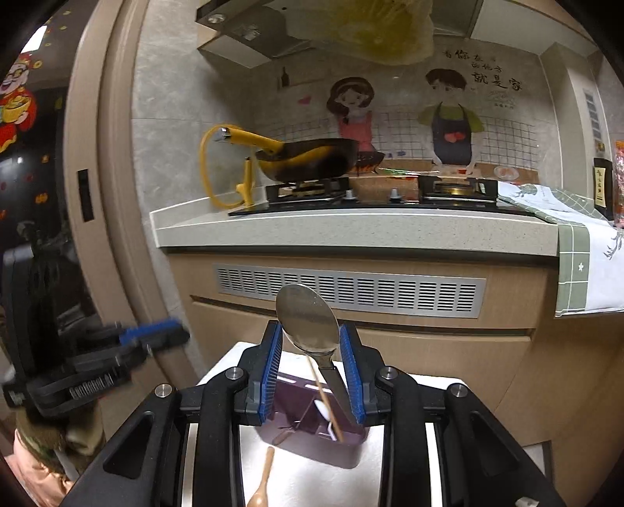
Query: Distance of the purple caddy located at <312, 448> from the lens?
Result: The purple caddy located at <312, 448> sits about 0.272 meters away.
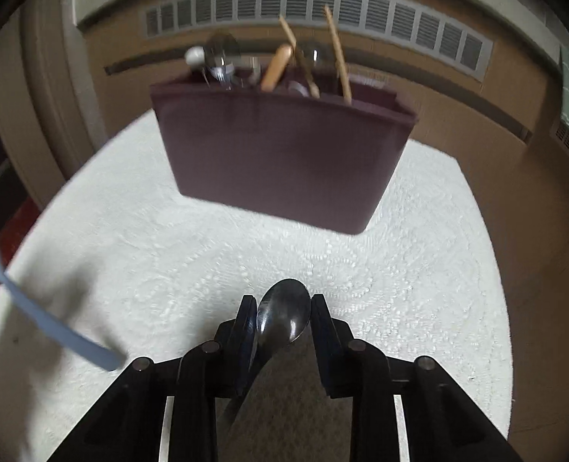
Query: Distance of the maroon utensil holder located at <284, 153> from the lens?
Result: The maroon utensil holder located at <284, 153> sits about 0.146 meters away.
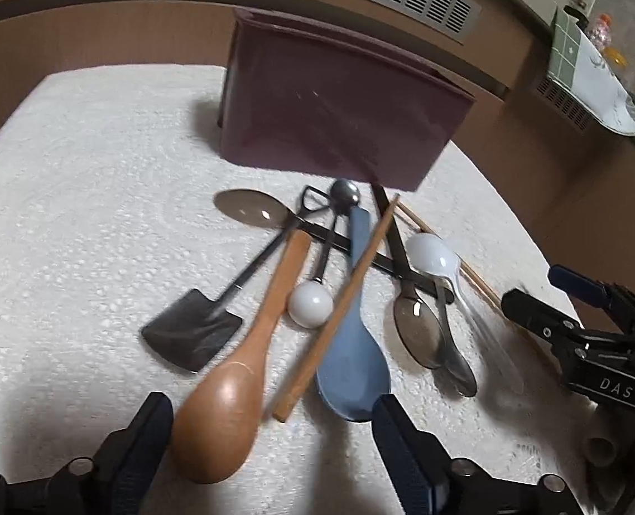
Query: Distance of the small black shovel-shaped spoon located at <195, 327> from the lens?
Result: The small black shovel-shaped spoon located at <195, 327> sits about 0.138 meters away.
